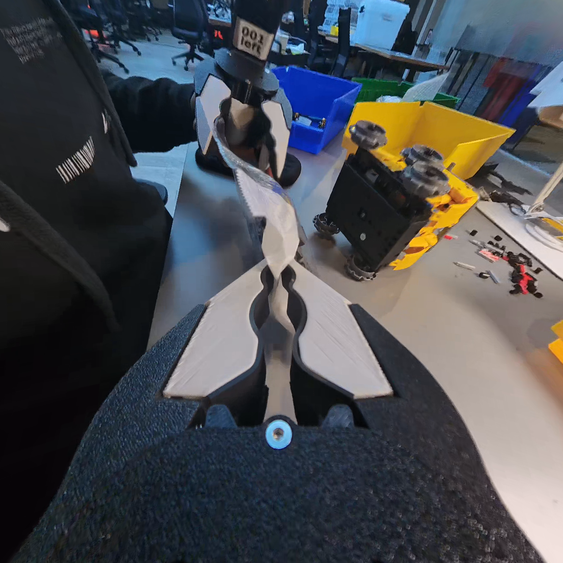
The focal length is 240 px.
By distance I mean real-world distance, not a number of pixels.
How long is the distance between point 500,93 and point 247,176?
5558 mm

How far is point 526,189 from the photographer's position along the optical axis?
21.82 inches

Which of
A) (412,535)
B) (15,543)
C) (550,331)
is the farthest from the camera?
(550,331)

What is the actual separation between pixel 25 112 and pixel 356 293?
0.958ft

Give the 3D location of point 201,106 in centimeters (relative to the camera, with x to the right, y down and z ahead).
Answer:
(-7.3, -16.0, 21.6)

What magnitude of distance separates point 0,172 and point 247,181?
0.134 metres

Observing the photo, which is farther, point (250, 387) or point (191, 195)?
point (191, 195)

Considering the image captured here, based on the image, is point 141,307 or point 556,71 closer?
point 141,307

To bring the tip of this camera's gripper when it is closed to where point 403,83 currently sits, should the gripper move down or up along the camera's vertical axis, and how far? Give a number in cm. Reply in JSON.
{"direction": "up", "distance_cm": 66.9}

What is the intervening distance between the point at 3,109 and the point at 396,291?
341 millimetres

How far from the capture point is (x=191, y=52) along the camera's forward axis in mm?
3881

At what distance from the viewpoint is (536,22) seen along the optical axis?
3.075 meters

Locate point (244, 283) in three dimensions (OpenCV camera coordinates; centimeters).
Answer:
(-1.7, 0.1, 10.8)

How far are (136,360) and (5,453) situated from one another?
0.278 feet

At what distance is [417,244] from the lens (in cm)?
25.9

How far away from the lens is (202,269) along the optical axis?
0.255 m

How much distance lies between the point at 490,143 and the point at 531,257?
0.782ft

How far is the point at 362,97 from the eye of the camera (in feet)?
2.419

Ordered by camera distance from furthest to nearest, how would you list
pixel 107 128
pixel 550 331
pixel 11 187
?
pixel 550 331 → pixel 107 128 → pixel 11 187

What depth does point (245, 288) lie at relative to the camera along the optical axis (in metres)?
0.105

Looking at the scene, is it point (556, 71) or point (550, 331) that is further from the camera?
point (556, 71)

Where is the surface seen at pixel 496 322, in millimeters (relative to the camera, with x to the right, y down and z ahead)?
(241, 46, 265)

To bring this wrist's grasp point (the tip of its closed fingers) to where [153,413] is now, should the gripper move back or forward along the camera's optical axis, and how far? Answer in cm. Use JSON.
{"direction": "back", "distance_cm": 9.4}

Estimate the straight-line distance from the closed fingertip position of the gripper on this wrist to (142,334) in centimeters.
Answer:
14.2

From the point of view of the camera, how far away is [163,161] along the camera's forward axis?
5.965 ft

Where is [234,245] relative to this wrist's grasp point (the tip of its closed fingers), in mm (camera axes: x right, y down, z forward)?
(-58, -30, 137)

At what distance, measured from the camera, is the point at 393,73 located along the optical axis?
356.7cm
